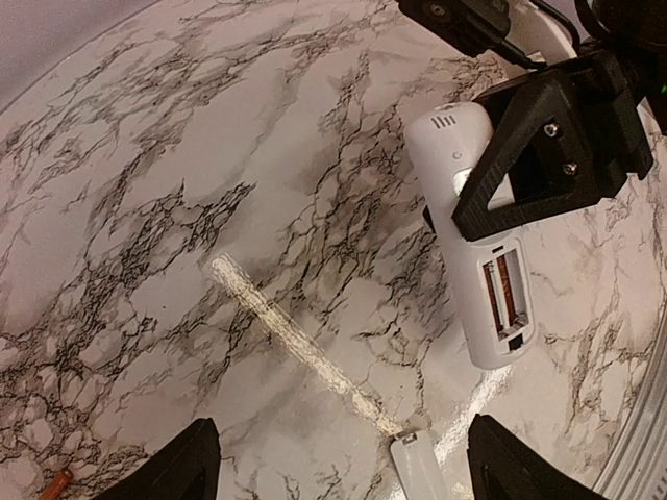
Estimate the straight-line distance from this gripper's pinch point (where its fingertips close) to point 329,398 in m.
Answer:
0.126

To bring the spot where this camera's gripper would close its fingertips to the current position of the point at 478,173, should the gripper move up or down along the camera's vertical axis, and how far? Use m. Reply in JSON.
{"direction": "up", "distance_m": 0.089}

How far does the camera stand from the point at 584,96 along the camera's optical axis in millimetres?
124

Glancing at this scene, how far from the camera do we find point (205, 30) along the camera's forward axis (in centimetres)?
31.5

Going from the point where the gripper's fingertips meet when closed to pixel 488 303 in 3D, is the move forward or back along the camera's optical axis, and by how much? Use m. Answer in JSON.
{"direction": "forward", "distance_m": 0.069}

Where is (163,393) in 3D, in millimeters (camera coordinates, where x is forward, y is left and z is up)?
(200, 116, -89)

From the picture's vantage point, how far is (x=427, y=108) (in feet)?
0.997

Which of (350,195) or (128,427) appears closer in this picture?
(128,427)

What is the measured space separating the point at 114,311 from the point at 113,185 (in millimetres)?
105

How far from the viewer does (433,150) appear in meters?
0.143

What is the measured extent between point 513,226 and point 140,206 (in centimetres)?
25.2

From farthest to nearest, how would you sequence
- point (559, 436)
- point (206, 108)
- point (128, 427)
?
point (206, 108), point (559, 436), point (128, 427)

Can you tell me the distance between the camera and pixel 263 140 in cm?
27.1

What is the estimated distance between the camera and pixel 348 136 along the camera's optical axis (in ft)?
0.922

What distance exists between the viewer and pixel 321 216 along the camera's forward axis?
10.00 inches

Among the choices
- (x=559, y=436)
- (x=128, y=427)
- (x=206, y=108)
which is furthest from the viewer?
(x=206, y=108)

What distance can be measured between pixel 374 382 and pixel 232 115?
0.790 ft

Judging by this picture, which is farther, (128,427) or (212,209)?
(212,209)

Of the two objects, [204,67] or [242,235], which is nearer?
[242,235]

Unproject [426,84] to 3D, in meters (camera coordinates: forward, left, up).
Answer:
(0.317, -0.087, 0.173)

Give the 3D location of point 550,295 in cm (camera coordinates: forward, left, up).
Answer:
(25.6, -17.5, -3.2)

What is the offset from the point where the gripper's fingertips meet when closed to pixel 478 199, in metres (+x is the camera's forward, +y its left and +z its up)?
(0.046, -0.058, 0.077)

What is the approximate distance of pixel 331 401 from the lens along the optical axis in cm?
21.3

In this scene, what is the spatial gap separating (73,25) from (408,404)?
1.810 ft

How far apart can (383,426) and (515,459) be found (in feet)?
0.523

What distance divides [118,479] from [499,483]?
236mm

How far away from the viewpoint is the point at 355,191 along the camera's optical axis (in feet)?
0.867
